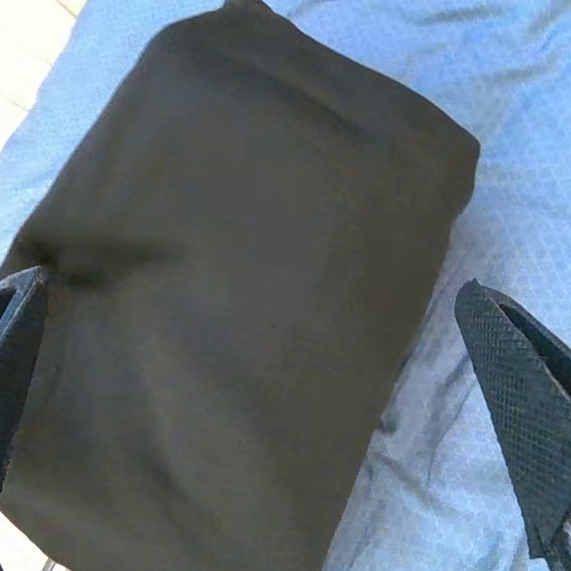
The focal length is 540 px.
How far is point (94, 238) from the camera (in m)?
0.272
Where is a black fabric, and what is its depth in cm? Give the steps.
Pixel: (235, 232)
Endpoints: (20, 233), (394, 381)
Span in the image = sqrt((394 - 20)^2 + (381 - 233)^2) = 402 px
Real span: about 20.7 cm
Depth = focal length * real span / span in the image = 540 * 20.7 / 402 = 27.8 cm
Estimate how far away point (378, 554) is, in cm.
32.7
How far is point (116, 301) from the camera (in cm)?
27.4
